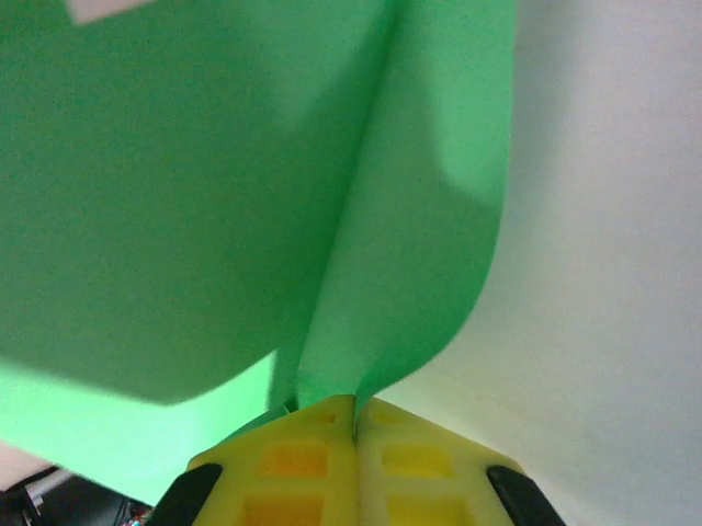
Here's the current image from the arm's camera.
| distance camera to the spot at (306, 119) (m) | 0.088 |
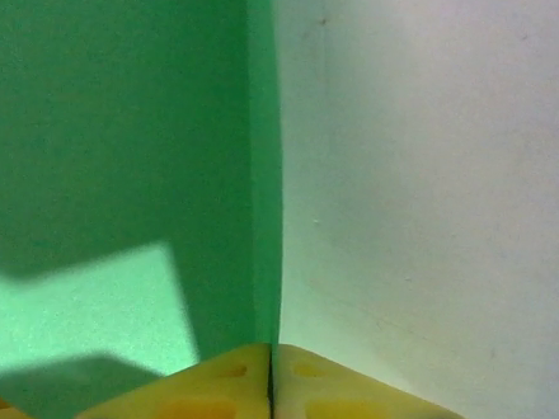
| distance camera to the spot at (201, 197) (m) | 0.095 |
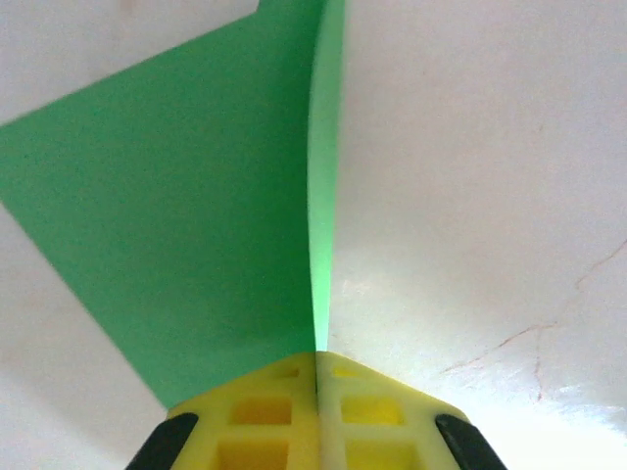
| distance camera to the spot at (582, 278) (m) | 0.133 |
